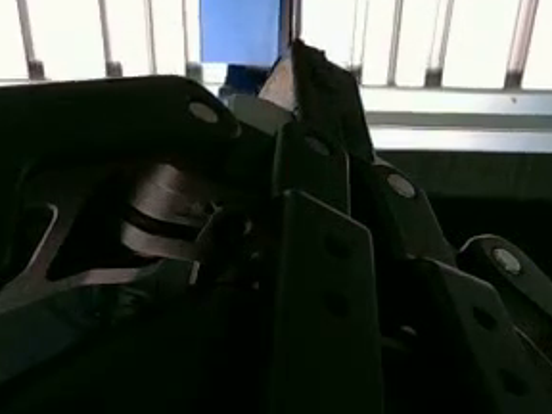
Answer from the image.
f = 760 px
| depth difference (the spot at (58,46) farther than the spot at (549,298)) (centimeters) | 24.7 |
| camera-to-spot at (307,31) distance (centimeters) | 36.0 |
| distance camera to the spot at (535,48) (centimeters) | 36.3 |
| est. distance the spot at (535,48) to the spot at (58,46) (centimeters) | 23.2 |
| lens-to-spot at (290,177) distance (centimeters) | 11.4 |
